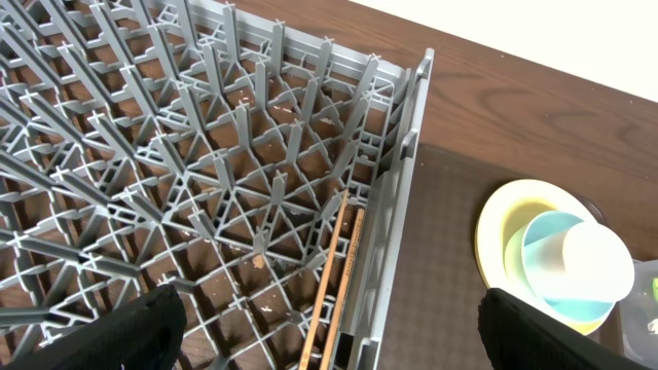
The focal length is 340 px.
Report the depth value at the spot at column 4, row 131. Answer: Approx. 13 in.
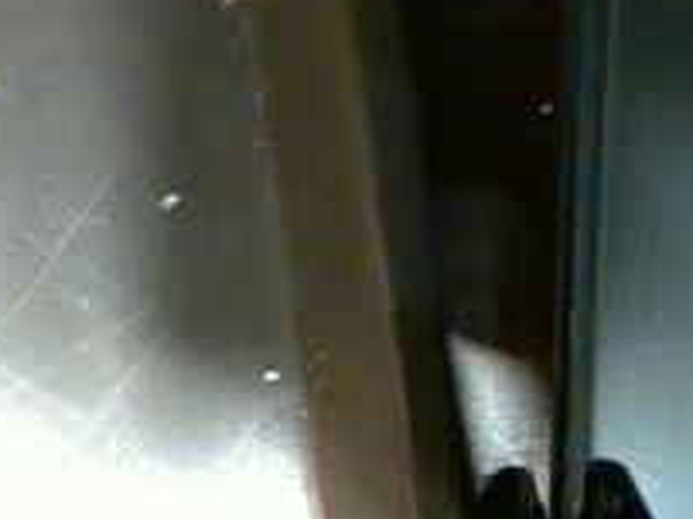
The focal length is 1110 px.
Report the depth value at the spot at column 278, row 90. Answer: Approx. 4 in.
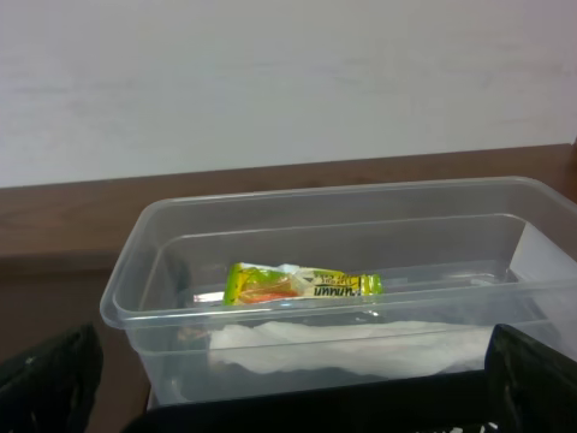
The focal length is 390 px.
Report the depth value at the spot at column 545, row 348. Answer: Approx. 3 in.
